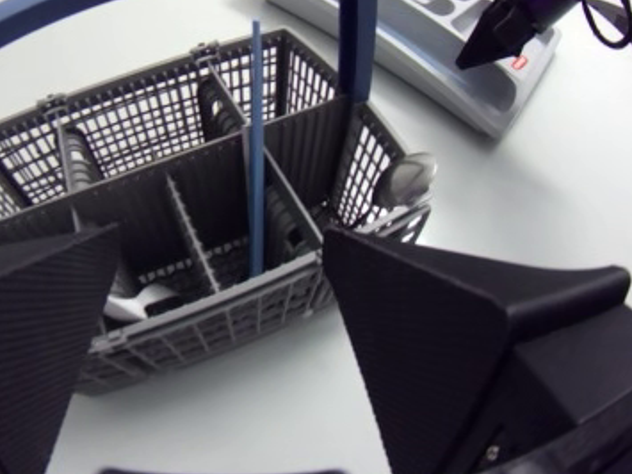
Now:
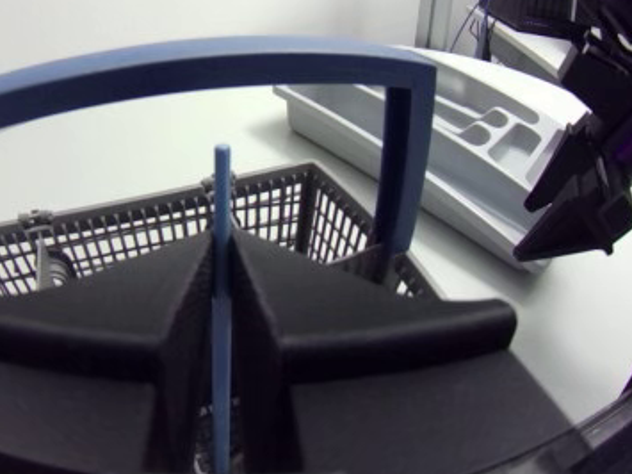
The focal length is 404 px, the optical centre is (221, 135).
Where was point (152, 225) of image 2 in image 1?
[151, 93]
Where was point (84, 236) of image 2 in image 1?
[94, 110]
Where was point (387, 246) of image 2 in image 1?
[350, 97]
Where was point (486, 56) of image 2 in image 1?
out of view
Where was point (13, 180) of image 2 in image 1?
[10, 78]
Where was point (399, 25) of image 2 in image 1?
out of view
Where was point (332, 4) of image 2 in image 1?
out of view
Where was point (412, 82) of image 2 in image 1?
out of view
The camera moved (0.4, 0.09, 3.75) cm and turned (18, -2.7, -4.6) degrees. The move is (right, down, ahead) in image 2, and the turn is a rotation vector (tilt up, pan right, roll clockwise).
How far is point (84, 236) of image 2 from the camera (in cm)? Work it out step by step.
Match in image 1: (94, 110)
Lens distortion: too large to triangulate
Estimated depth ≈ 20.2 cm
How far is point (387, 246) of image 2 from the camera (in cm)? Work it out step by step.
Match in image 1: (350, 97)
Lens distortion: too large to triangulate
Estimated depth ≈ 16.3 cm
